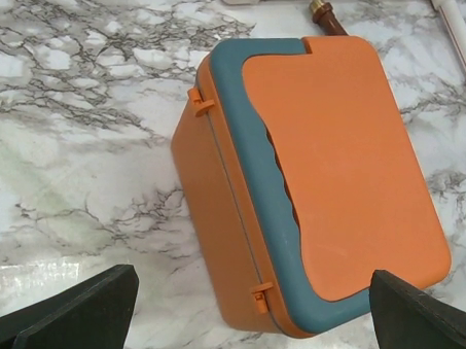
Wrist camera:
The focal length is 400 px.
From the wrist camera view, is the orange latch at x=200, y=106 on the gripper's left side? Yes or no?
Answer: yes
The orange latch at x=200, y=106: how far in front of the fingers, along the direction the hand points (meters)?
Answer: 0.161
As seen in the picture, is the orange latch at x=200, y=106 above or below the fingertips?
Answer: above
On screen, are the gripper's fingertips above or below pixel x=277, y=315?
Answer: above
